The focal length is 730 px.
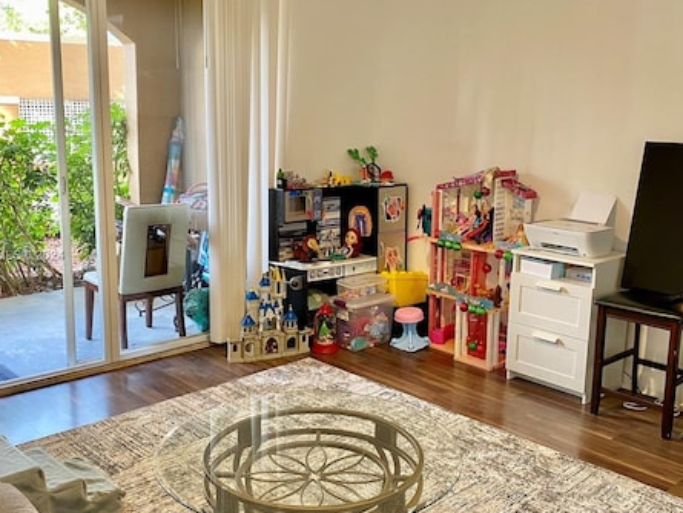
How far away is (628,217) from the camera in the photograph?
3.83 meters

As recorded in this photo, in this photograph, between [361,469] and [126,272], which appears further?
[126,272]

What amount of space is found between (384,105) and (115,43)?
1844 millimetres

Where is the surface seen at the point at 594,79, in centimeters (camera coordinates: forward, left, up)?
(392, -137, 96)

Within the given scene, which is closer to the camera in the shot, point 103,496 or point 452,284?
point 103,496

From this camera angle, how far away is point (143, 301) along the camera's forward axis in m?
4.41

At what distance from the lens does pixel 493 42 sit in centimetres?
438

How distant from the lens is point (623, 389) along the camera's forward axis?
3921 mm

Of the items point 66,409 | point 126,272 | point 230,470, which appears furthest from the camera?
point 126,272

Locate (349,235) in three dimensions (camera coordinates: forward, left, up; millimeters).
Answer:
(4813, -51, 137)

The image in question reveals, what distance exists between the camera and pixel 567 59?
13.2 ft

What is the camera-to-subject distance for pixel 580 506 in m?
2.71

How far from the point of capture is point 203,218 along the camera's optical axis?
450 cm

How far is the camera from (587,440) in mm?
3304

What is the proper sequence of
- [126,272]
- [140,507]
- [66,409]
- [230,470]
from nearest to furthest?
[230,470], [140,507], [66,409], [126,272]

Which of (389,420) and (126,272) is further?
(126,272)

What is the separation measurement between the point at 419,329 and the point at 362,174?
3.68 ft

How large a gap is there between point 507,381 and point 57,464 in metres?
2.37

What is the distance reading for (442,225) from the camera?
453 cm

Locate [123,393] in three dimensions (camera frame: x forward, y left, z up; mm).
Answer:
(3790, 1122, -708)

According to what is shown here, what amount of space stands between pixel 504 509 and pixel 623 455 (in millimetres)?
785

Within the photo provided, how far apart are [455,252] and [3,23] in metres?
2.81

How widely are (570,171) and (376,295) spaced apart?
4.69ft
